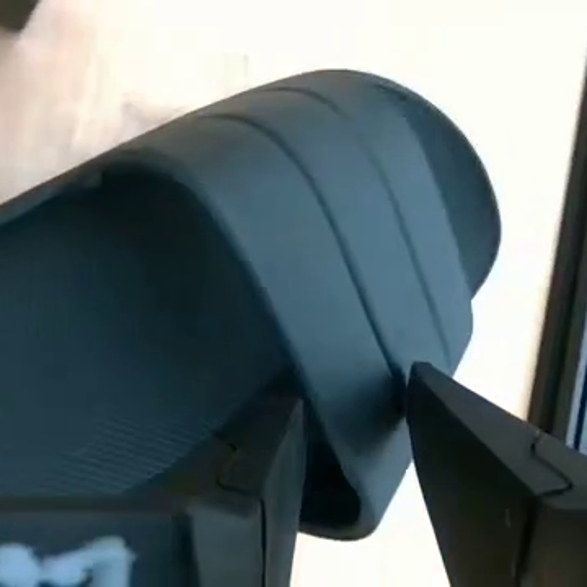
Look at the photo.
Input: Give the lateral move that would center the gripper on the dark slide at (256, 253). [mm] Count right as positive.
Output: -19
